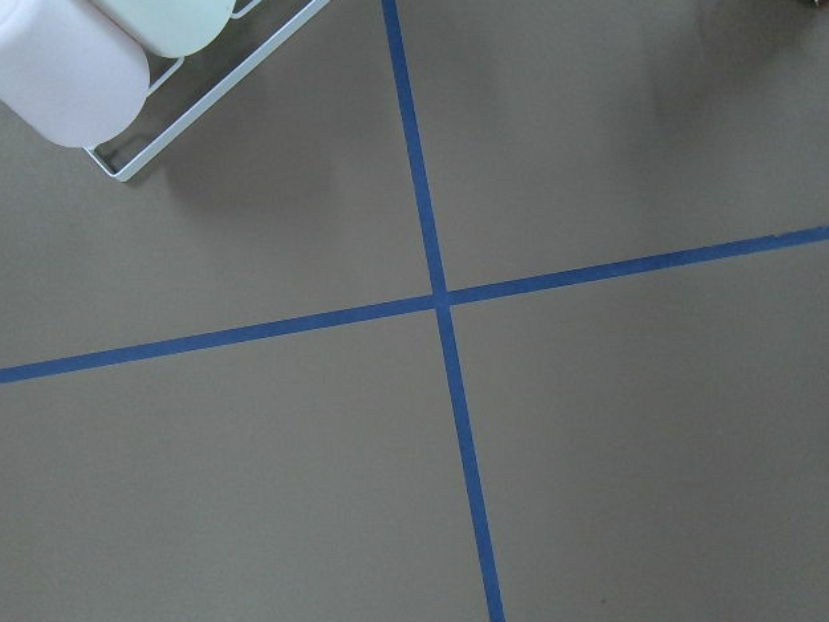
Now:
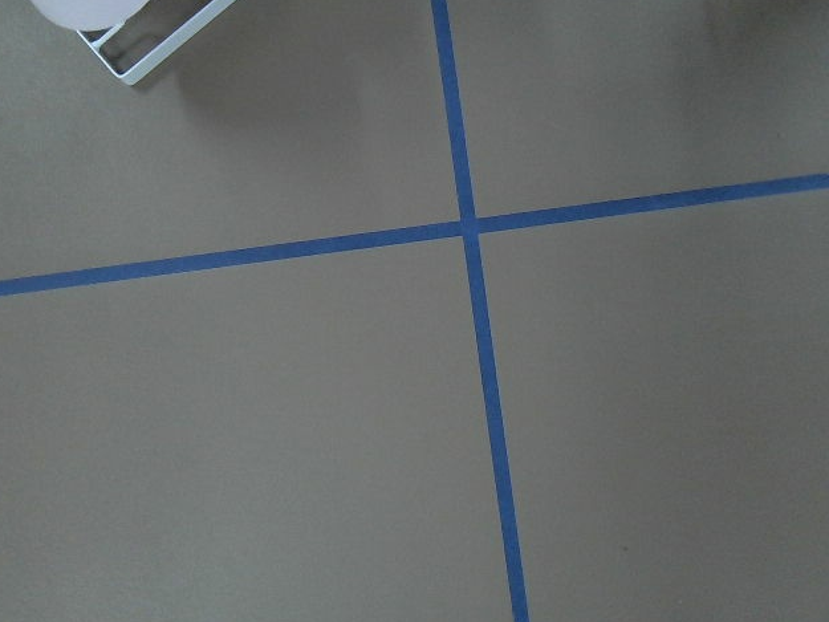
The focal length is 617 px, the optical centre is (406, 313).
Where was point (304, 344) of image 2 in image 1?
[291, 415]
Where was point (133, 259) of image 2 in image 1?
[129, 342]
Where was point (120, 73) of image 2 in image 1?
[114, 172]
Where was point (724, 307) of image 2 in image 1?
[685, 364]
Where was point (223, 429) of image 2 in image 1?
[217, 499]
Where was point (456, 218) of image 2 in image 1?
[429, 292]
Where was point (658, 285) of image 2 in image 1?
[621, 347]
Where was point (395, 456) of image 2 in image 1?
[381, 519]
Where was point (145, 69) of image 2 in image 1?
[136, 166]
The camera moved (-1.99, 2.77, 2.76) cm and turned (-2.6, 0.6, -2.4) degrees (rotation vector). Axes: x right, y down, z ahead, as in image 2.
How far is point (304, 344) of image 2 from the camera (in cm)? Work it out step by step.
Same point in image 1: (291, 415)
Lens distortion: small
Without the rotation = (291, 415) rotated by (2.6, -0.6, 2.4) degrees = (281, 382)
Parallax in y = 382 - 344 = 38 px
Pixels from centre = 382 - 313 = 69 px
Depth = (focal length * move down - pixels from centre * move ahead) / parallax = (617 * 2.77 - 69 * 2.76) / 38 = (1709.09 - 190.44) / 38 = 1518.65 / 38 = 40.0 cm
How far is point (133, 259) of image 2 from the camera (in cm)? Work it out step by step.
Same point in image 1: (129, 342)
Lens distortion: small
Without the rotation = (129, 342) rotated by (2.6, -0.6, 2.4) degrees = (121, 302)
Parallax in y = 302 - 259 = 43 px
Pixels from centre = 302 - 313 = -11 px
Depth = (focal length * move down - pixels from centre * move ahead) / parallax = (617 * 2.77 - (-11) * 2.76) / 43 = (1709.09 - (-30.36)) / 43 = 1739.45 / 43 = 40.5 cm
